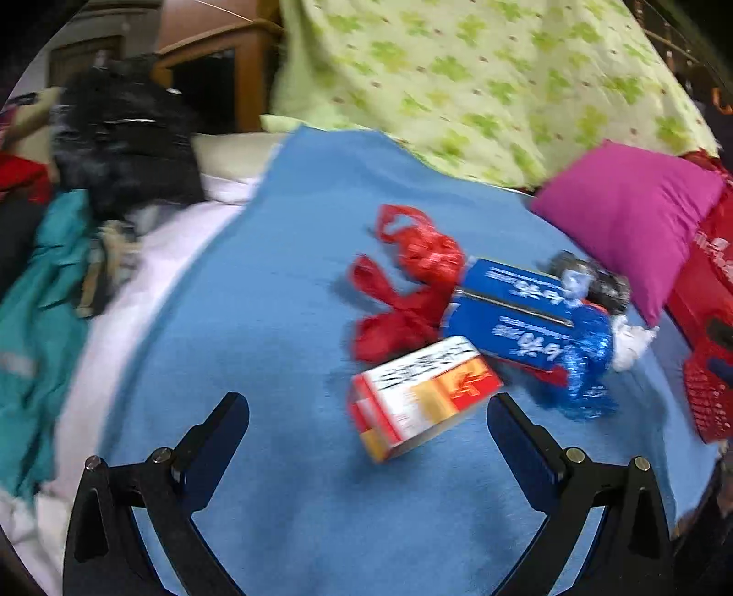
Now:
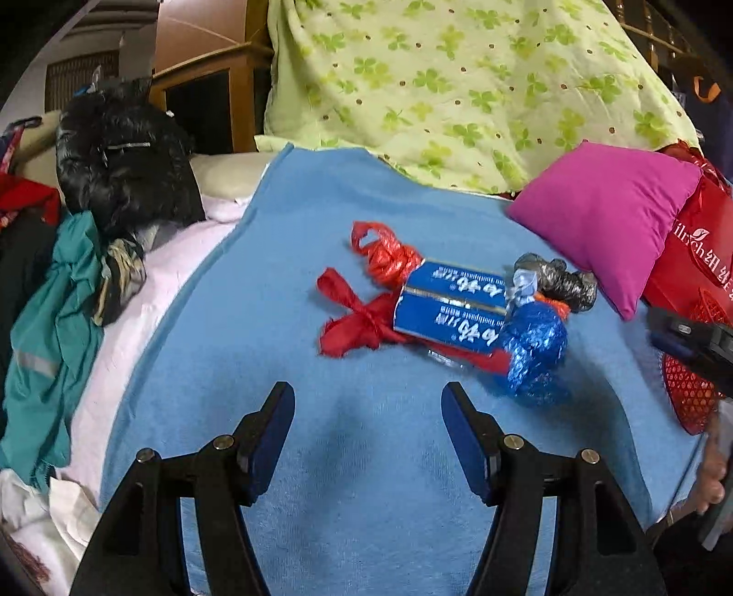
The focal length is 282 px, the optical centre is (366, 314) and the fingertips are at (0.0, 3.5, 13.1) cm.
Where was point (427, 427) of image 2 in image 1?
[473, 441]
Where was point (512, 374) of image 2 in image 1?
[568, 388]
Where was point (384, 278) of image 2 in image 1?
[418, 270]
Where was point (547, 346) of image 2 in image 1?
[601, 357]
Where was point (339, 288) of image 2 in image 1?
[376, 280]
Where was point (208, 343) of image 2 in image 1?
[214, 339]
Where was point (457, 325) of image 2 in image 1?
[519, 337]
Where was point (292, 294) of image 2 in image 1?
[313, 284]
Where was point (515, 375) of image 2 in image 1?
[571, 388]
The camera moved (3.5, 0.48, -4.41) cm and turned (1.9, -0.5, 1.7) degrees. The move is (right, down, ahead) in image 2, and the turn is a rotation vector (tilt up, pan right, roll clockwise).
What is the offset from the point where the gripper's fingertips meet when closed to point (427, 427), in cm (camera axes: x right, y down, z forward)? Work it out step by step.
In image 1: (473, 441)
Lens distortion: too large to triangulate
Depth by eye ≈ 21.5 cm
Right of the camera ≈ 5.1 cm
Down from the camera ≈ 9.2 cm
From the fingertips = (right, down, depth) − fingertips = (5.1, 9.2, 21.5) − (0.0, 3.5, 13.1) = (5.1, 5.7, 8.4) cm
Would the fingertips close on that exact spot? no
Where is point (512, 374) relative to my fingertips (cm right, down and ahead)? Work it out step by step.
In image 1: (568, 388)
Lens distortion: too large to triangulate
Depth by eye ≈ 21.3 cm
Right of the camera ≈ 12.5 cm
Down from the camera ≈ 5.1 cm
From the fingertips = (right, down, depth) − fingertips = (12.5, 5.1, 21.3) − (0.0, 3.5, 13.1) = (12.5, 1.6, 8.2) cm
Would the fingertips close on that exact spot? no
